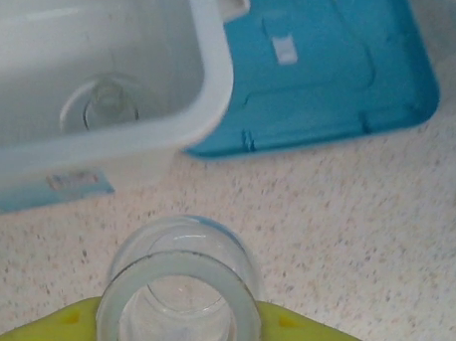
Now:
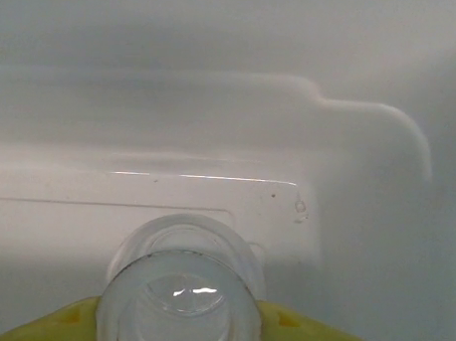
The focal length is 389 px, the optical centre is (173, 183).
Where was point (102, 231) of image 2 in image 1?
[1, 60]
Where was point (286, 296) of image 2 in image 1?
[129, 69]
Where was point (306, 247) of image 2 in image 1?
[136, 38]
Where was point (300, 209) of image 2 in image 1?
[128, 19]
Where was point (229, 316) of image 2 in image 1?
moved
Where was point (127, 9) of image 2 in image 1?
out of view
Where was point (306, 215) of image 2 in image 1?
[133, 21]
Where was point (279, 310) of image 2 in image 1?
on the gripper
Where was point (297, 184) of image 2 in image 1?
[124, 5]
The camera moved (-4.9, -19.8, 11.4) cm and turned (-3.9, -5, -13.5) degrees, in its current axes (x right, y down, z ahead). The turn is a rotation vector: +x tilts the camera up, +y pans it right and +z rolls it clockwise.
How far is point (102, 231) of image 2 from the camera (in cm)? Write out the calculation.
Same point in image 1: (1, 60)
Lens distortion: small
With the camera's turn undone = (1, 60) rotated by (3.9, 5, 13.5) degrees = (72, 2)
Disparity in y = 2 - 231 = -229 px
Pixels from centre = 2 - 183 = -181 px
Depth = (focal length * move down - pixels from centre * move ahead) / disparity = (389 * (-19.8) - (-181) * 11.4) / (-229) = (-7702.2 - (-2063.4)) / (-229) = -5638.8 / (-229) = 24.6 cm
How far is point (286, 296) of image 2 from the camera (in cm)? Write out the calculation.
Same point in image 1: (129, 69)
Lens distortion: small
With the camera's turn undone = (129, 69) rotated by (3.9, 5, 13.5) degrees = (194, 37)
Disparity in y = 37 - 296 = -259 px
Pixels from centre = 37 - 183 = -146 px
Depth = (focal length * move down - pixels from centre * move ahead) / disparity = (389 * (-19.8) - (-146) * 11.4) / (-259) = (-7702.2 - (-1664.4)) / (-259) = -6037.8 / (-259) = 23.3 cm
